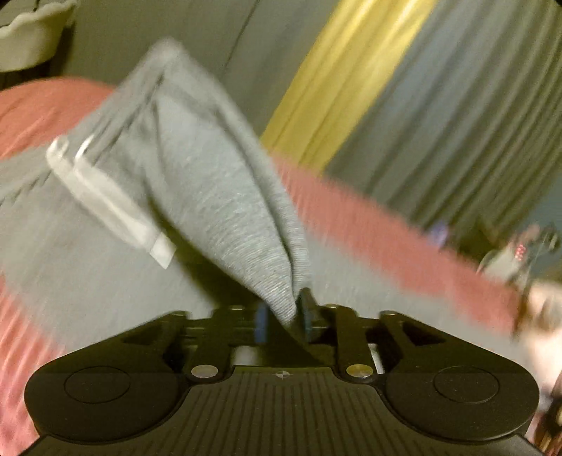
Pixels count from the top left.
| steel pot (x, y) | not in this picture |
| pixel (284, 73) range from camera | 0.984 metres |
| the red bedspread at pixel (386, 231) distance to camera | 0.560 metres |
